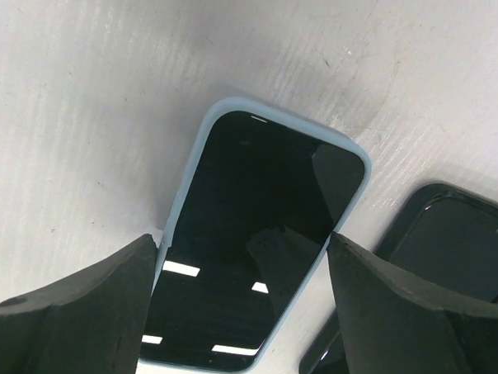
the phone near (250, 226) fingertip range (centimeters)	0.8
